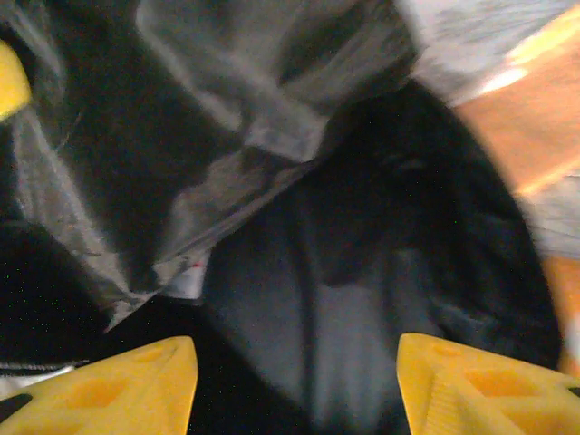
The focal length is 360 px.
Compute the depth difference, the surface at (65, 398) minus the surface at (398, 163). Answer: -19.7cm
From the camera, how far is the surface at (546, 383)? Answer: 6.4cm
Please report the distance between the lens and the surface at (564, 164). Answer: 25.3cm
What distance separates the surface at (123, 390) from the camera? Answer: 6.8cm
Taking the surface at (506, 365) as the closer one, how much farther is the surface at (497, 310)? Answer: 10.6cm
